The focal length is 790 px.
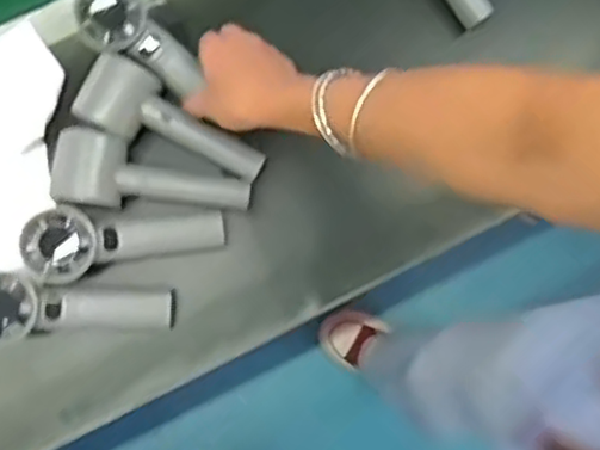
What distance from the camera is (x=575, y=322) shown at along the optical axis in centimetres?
57.8

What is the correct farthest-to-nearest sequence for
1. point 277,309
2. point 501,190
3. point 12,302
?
point 277,309 → point 12,302 → point 501,190

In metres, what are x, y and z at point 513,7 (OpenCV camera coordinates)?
(0.223, -0.228, 0.821)

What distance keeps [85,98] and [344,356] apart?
83.8 cm

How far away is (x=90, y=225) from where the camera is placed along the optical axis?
0.612 meters

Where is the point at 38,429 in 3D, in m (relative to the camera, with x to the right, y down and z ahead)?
(-0.223, 0.173, 0.677)

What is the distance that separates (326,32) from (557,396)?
37.3 centimetres

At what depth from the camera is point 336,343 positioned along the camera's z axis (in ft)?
4.433

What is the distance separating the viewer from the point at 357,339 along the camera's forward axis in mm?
1348

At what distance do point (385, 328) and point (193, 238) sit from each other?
79.1 centimetres

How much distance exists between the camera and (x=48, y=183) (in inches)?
25.17

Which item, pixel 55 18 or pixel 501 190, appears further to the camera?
pixel 55 18

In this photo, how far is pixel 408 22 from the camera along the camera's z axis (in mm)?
704

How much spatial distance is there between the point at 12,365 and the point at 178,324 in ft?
0.475

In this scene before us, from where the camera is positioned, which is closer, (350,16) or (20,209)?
(20,209)

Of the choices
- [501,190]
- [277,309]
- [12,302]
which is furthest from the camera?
[277,309]

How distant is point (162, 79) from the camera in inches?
25.14

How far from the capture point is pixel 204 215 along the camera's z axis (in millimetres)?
647

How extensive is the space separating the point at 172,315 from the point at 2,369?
15.3 cm

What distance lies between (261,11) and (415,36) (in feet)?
0.466

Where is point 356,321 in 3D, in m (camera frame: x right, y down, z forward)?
(0.095, 0.163, 1.358)

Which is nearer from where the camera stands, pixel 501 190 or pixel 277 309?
pixel 501 190

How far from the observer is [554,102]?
37.0 cm
